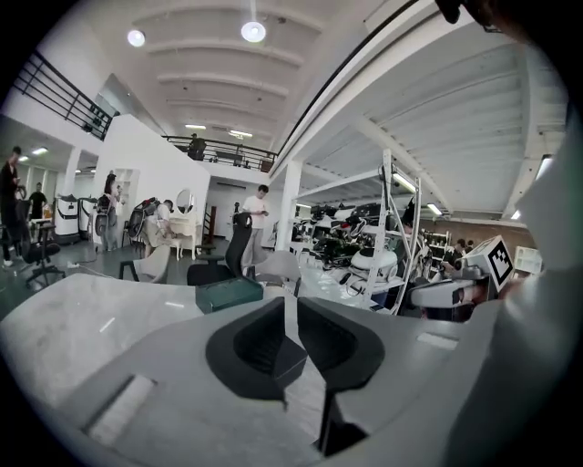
### Does the green box @ x=230, y=295 or the surface at x=284, y=357 sit farther from the camera?
the green box @ x=230, y=295

### Give me the depth of the surface at x=184, y=177. [feet]
9.4 ft

### Depth-wise, the surface at x=271, y=130 or the surface at x=361, y=196: which comes first?
the surface at x=361, y=196

### Quick one: depth of the surface at x=225, y=218 (feet)?
17.7 ft

### the camera and the surface at x=226, y=222 less than 8.3 ft apart? Answer yes or no.
no

### How far away does the surface at x=356, y=250 sit from the point where this was shot (feet)?
4.5 ft

### Say how far the surface at x=271, y=130 is from the green box @ x=230, y=295. [feet]
29.0 ft

